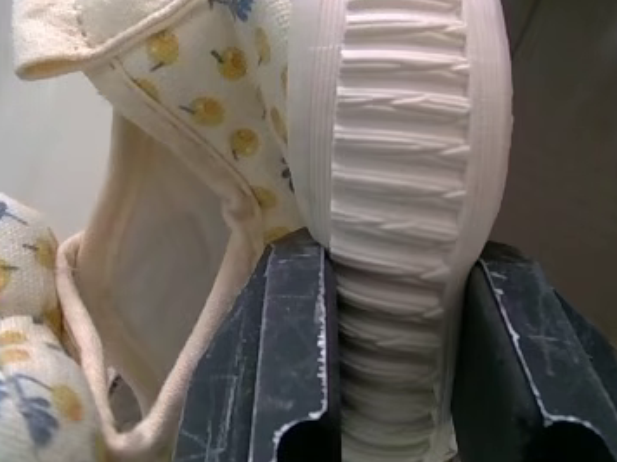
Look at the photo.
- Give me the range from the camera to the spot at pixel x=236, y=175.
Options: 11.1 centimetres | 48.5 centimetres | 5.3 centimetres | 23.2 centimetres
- 11.1 centimetres
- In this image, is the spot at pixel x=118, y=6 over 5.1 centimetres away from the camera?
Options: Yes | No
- Yes
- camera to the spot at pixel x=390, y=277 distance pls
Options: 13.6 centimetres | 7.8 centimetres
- 7.8 centimetres
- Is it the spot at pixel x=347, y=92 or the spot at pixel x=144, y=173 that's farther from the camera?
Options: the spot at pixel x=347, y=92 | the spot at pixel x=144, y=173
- the spot at pixel x=144, y=173
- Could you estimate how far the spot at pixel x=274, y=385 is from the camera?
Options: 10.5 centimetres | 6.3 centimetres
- 6.3 centimetres
